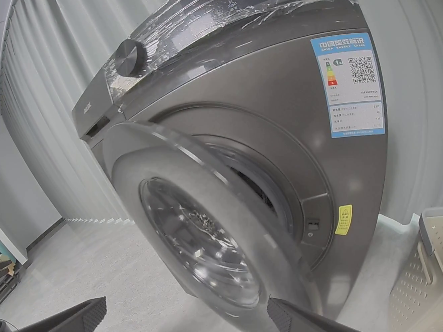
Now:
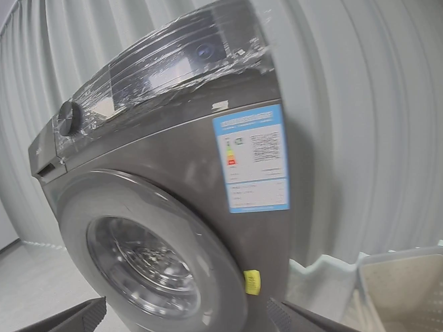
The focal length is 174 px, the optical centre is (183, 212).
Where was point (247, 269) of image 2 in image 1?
[342, 204]
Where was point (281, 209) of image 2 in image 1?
[379, 134]
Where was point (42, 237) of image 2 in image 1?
[85, 213]
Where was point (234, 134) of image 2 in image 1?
[333, 55]
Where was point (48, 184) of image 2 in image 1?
[101, 141]
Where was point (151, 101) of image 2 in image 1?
[241, 22]
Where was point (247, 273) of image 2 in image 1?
[341, 209]
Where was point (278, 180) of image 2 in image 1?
[376, 102]
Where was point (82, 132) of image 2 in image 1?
[150, 68]
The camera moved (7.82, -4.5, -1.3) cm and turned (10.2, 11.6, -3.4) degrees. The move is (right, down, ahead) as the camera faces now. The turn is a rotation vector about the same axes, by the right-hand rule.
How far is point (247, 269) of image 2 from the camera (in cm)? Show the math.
Same point in image 1: (342, 204)
Lens distortion: too large to triangulate
Estimated depth ~ 23.5 cm
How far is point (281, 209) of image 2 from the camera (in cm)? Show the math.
Same point in image 1: (379, 134)
Lens distortion: too large to triangulate
Estimated depth ~ 17.6 cm
